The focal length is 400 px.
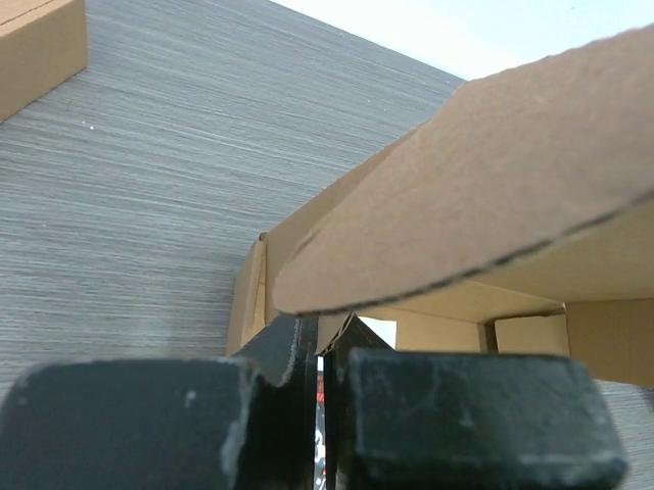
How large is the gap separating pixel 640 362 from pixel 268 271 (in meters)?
0.250

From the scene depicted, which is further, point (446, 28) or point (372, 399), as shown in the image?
point (446, 28)

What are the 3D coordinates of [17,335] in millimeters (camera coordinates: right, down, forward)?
(-168, 48, 214)

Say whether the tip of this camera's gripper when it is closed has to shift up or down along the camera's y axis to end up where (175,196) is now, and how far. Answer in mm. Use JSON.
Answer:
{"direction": "up", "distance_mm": 55}

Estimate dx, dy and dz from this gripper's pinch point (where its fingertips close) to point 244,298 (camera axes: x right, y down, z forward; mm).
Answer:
(-42, 10, 70)

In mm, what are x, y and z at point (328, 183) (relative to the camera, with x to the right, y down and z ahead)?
(0, -57, 361)

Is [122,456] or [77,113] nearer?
[122,456]

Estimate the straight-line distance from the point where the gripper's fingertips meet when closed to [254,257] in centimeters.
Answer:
8.0

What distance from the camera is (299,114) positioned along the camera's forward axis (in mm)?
382

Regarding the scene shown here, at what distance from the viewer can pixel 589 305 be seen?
0.294 m

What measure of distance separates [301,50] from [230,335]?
12.54 inches

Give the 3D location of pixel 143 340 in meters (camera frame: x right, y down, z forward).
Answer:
(-0.111, 0.056, 0.241)

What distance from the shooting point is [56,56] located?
26.5 cm

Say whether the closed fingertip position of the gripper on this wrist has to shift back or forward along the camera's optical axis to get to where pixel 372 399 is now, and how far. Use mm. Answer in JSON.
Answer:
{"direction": "back", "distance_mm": 116}

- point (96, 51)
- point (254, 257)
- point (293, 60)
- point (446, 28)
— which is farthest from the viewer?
point (446, 28)

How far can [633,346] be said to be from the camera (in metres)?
0.266

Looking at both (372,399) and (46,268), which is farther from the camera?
(46,268)

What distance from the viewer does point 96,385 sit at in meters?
0.033

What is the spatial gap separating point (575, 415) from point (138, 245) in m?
0.274

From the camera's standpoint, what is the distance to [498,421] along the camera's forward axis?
0.031 m

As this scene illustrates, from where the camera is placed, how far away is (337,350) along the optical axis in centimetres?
8.5

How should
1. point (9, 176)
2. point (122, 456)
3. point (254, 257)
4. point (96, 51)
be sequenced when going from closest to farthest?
point (122, 456) < point (254, 257) < point (9, 176) < point (96, 51)

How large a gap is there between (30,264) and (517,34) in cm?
60.2

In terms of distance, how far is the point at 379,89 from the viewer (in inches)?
17.94

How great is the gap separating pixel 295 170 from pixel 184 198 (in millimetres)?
101

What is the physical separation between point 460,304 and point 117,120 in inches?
11.56

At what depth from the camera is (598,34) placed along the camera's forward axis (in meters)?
0.541
